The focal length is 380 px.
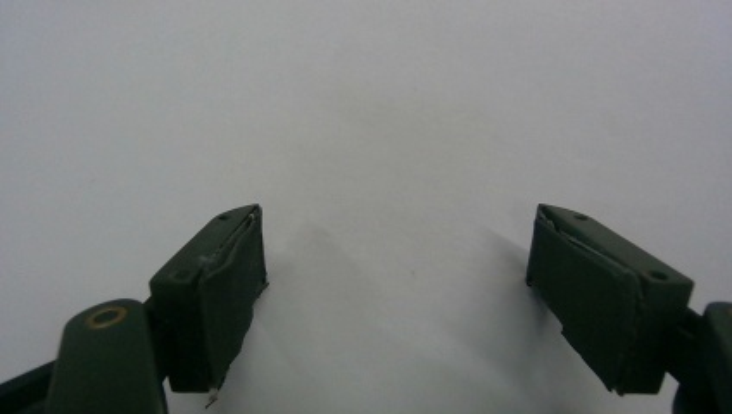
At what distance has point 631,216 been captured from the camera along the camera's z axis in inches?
4.49

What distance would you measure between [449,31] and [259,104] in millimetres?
86

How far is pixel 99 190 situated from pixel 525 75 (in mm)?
157

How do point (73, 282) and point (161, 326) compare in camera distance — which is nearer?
point (161, 326)

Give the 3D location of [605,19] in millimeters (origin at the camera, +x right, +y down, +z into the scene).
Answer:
(105, -82, 162)

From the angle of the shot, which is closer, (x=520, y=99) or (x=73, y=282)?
(x=73, y=282)

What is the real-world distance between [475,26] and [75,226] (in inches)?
6.56

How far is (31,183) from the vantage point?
121mm

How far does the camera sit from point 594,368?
6.9 centimetres

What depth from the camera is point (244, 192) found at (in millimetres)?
117

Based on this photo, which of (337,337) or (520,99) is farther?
(520,99)

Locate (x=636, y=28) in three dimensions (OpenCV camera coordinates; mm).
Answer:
(116, -77, 159)

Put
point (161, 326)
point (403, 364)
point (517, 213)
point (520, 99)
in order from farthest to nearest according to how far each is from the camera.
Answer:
point (520, 99) → point (517, 213) → point (403, 364) → point (161, 326)

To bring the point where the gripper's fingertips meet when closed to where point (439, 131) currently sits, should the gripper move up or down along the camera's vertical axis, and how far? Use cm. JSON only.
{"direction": "up", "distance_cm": 3.5}

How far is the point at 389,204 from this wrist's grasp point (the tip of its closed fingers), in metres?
0.01

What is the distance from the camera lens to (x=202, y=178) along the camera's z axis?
12.2 centimetres

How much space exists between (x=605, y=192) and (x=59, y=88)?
200 millimetres

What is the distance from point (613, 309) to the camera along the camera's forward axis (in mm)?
64

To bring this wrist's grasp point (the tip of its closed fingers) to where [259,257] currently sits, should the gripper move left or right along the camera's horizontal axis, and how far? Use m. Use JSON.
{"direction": "left", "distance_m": 0.034}

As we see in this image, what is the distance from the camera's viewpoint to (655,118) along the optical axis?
0.13 metres

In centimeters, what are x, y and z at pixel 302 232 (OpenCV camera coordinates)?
(-1.8, 0.7, 11.1)

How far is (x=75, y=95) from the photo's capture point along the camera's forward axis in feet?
0.46

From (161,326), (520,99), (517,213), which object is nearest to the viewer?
(161,326)

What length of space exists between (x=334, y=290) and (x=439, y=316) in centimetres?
2.9

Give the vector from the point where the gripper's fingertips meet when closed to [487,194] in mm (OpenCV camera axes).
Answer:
(30, -13, 6)

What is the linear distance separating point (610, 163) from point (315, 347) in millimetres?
111

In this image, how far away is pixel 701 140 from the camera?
12.9cm
